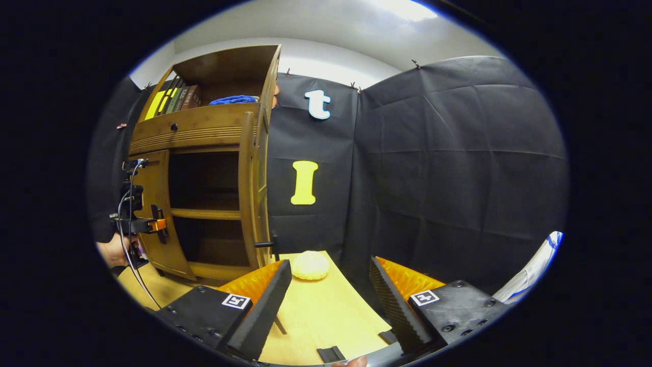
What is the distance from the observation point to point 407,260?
2.309 ft

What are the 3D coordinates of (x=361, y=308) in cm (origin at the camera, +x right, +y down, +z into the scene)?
(11.7, 46.2, 39.7)

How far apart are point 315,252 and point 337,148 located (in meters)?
0.82

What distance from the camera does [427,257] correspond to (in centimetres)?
60.8

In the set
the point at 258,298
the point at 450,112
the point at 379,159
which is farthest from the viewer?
the point at 379,159

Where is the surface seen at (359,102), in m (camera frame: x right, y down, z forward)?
(0.273, -0.804, 1.177)

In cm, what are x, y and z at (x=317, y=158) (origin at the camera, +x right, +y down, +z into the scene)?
(-6.5, -22.3, 109.6)

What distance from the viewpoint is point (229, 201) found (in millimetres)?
615

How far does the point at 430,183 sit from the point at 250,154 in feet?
2.43

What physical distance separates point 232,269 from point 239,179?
584 millimetres

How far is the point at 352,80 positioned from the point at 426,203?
132.2cm

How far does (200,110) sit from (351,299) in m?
0.87

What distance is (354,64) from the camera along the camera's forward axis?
117.6cm

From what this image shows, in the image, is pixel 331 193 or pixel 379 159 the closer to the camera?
pixel 379 159

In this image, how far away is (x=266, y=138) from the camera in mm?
672

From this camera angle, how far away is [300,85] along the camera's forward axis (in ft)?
3.26

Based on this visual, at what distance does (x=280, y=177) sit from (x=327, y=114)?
616 millimetres

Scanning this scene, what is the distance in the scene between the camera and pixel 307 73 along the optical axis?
1.01 metres

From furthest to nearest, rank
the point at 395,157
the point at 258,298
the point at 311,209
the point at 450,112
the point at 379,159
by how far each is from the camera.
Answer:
the point at 311,209 > the point at 379,159 > the point at 395,157 > the point at 450,112 > the point at 258,298

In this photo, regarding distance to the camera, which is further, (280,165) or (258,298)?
(280,165)

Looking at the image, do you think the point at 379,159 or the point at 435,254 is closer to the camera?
the point at 435,254

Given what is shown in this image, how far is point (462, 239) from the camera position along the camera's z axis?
0.47 metres

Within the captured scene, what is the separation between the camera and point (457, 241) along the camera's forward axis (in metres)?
0.49
